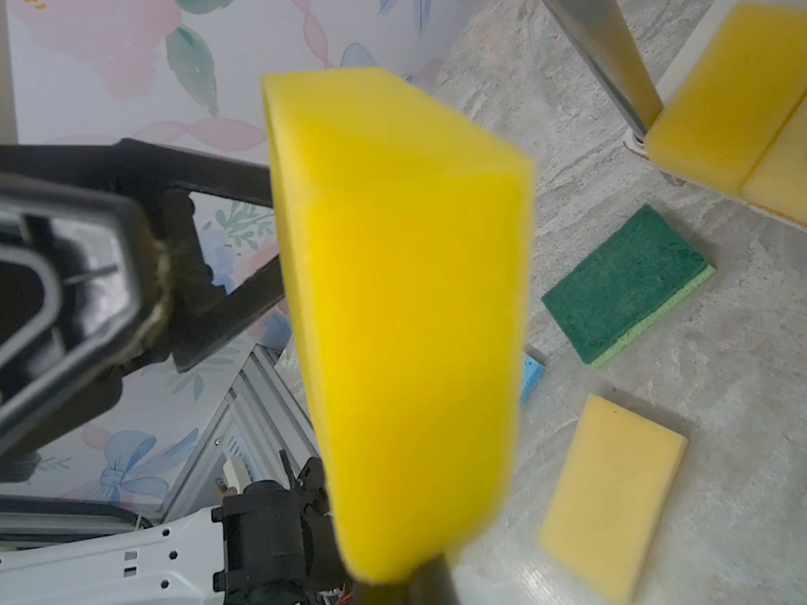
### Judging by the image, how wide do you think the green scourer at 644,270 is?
7.2 centimetres

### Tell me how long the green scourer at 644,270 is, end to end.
11.5 centimetres

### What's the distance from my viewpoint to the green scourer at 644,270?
40.5 centimetres

